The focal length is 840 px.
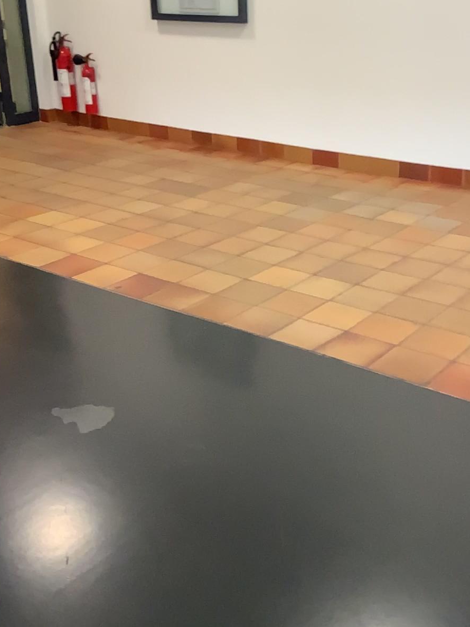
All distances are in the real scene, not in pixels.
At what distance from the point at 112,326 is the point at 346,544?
1.73m

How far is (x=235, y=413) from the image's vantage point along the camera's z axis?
297cm

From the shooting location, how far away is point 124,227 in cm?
495

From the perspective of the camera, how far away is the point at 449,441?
276 centimetres

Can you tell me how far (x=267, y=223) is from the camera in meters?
4.98

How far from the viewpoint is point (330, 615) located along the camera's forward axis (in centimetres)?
204

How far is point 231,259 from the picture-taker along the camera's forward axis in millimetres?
4431

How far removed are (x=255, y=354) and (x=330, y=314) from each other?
508 mm

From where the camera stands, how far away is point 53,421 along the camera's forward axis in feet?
9.66

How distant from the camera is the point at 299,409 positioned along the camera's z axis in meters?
2.98

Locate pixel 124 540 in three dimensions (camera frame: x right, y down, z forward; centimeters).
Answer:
(-30, 63, 233)

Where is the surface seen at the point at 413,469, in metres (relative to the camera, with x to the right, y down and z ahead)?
(0.56, 0.49, 2.61)

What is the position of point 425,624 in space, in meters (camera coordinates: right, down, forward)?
(0.46, 0.75, 2.01)

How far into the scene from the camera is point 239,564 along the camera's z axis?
7.30ft
